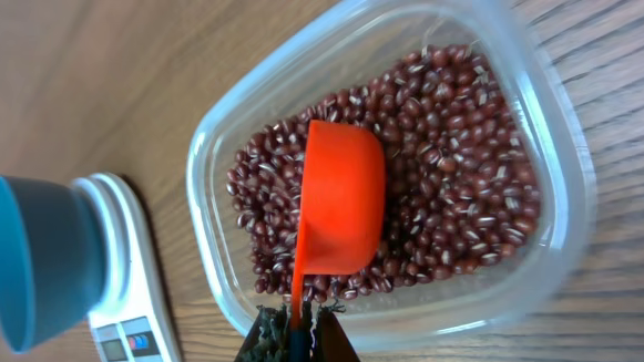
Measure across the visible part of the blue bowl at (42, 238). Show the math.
Real size ≈ 14.2 cm
Edges: (35, 179), (55, 336)
Size in pixels = √((55 − 35)² + (336 − 179)²) = 158 px
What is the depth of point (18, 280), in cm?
39.0
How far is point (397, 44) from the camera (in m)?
0.137
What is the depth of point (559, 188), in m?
0.087
